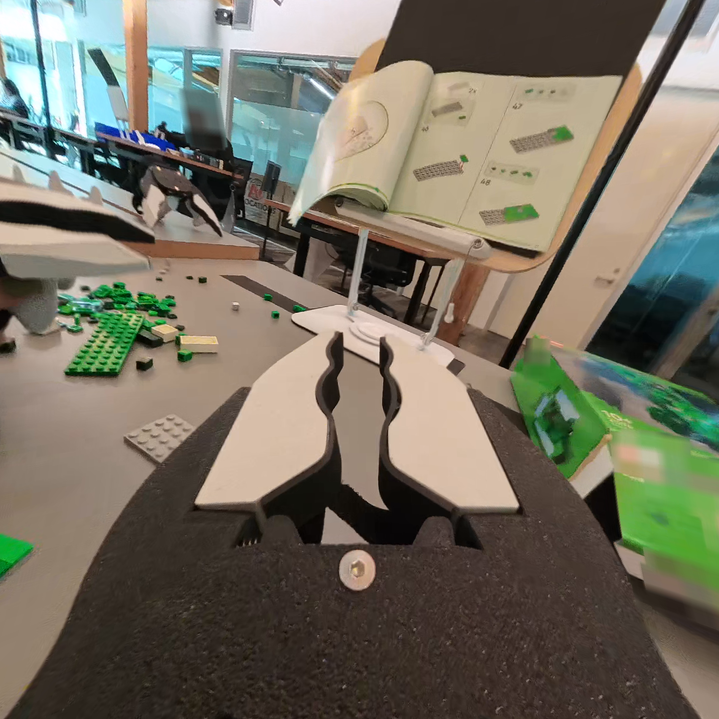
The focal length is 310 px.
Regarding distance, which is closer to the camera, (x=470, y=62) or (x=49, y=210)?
(x=49, y=210)

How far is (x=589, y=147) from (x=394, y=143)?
19.8 centimetres

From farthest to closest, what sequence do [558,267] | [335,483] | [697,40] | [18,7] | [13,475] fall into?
[18,7] > [697,40] > [558,267] > [13,475] > [335,483]

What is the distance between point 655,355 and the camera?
2.991 m

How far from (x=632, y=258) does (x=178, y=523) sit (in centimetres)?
396.6

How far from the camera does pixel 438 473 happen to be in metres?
0.069

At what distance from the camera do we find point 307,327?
428 millimetres

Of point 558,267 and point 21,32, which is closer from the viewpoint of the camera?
point 558,267

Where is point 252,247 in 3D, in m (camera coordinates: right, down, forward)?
(-0.242, -0.255, 0.689)

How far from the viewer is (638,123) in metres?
1.051

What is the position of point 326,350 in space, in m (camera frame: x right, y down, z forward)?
(-0.012, -0.004, 0.111)

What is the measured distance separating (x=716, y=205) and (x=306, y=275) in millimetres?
3555

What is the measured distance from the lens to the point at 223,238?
0.678m

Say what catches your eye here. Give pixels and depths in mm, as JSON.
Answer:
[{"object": "long green studded plate", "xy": [104, 345], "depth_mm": 262}]

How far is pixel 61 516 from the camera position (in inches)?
5.73

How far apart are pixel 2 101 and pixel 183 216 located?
6.445 m

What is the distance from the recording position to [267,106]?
14.892 ft

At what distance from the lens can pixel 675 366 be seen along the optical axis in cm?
274.7
